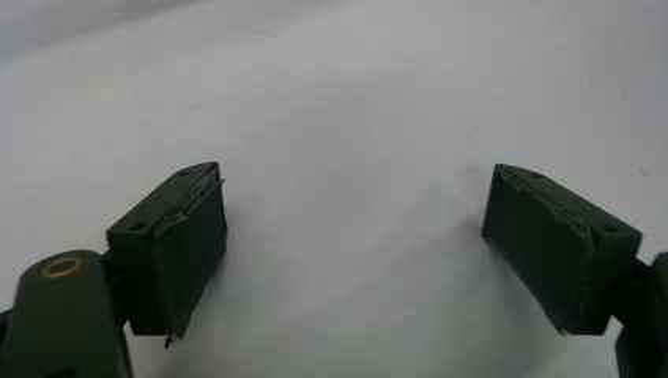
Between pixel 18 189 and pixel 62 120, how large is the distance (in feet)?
0.093

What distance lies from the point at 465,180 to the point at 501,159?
0.65 inches

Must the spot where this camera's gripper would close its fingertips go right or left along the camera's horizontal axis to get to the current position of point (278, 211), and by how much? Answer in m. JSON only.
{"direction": "left", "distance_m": 0.023}

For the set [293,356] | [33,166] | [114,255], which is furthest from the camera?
[33,166]

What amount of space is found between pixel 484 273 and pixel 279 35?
120mm

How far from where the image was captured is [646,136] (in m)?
0.125

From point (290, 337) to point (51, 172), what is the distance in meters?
0.097

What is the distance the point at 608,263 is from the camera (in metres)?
0.063

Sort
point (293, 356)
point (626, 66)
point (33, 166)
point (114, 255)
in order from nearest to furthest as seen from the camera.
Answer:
point (114, 255) → point (293, 356) → point (33, 166) → point (626, 66)

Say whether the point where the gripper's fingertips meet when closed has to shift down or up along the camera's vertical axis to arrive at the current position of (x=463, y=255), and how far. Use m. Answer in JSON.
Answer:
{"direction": "down", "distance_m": 0.025}

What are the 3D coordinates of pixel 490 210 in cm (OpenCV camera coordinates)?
(4.3, 0.6, 9.5)

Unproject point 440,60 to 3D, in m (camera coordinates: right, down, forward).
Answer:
(0.043, -0.053, 0.140)

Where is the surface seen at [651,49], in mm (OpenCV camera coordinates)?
(135, -59, 145)

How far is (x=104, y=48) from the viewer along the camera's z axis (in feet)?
0.457

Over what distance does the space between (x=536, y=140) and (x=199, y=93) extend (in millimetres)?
126

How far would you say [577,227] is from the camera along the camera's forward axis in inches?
2.62

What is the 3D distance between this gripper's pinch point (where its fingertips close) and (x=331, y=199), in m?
0.010

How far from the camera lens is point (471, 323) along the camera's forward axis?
95 millimetres

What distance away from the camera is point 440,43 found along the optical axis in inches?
5.67

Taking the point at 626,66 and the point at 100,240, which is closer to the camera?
the point at 100,240

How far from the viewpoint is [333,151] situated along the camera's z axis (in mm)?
119

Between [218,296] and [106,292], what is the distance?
1.74 inches

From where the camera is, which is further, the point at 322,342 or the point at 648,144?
the point at 648,144

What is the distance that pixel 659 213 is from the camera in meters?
0.111

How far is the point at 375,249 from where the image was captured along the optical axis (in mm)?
104

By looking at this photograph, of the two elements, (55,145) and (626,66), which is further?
(626,66)

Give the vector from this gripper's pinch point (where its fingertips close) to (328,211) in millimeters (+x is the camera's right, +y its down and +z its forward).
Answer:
(-7, 12, 2)
